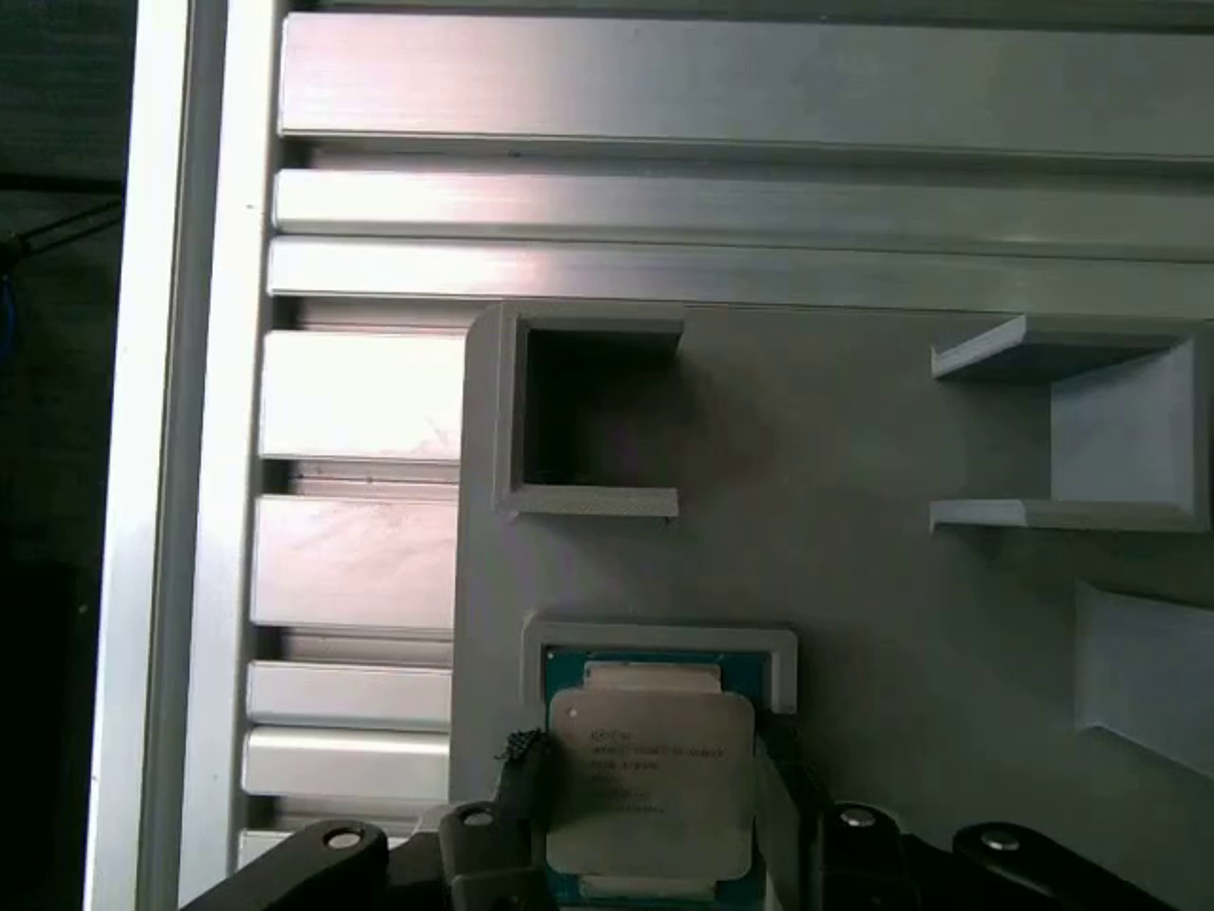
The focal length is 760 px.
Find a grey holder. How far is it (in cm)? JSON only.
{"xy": [1127, 380], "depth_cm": 14.5}
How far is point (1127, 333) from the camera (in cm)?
13.3
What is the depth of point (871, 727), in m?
0.168
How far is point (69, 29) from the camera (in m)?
1.085
